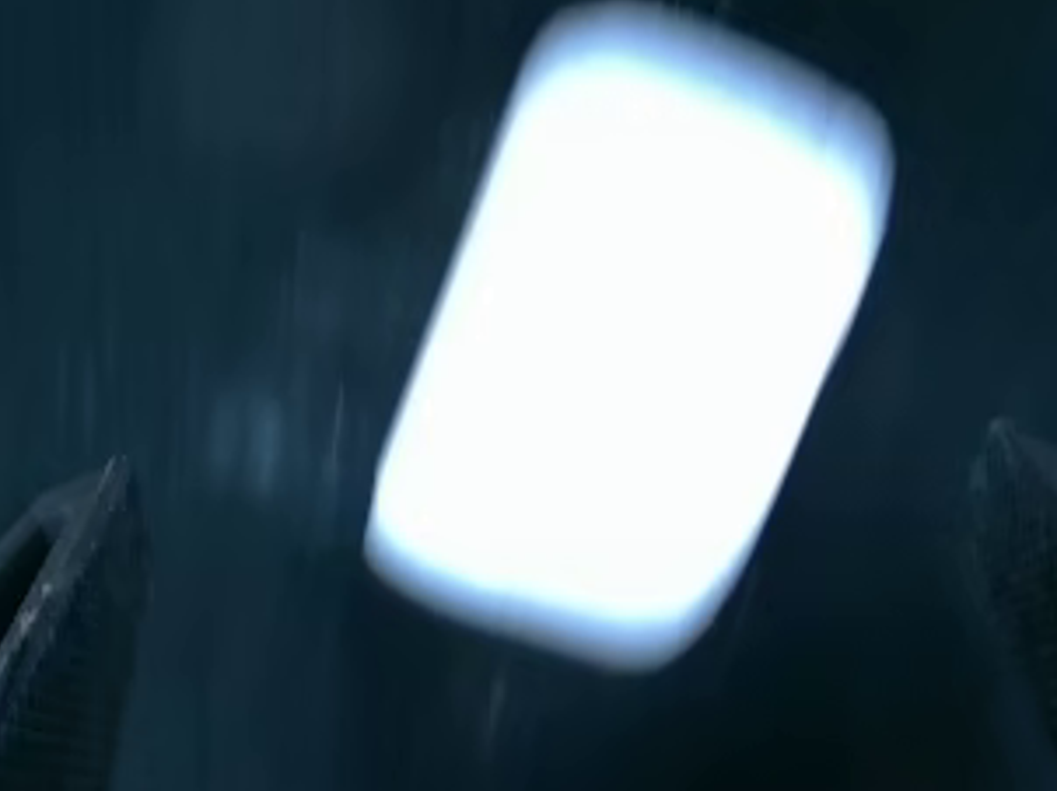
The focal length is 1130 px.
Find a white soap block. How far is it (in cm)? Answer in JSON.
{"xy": [656, 278], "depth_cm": 17.3}
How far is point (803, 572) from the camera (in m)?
0.205
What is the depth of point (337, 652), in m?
0.205
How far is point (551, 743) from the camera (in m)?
0.210
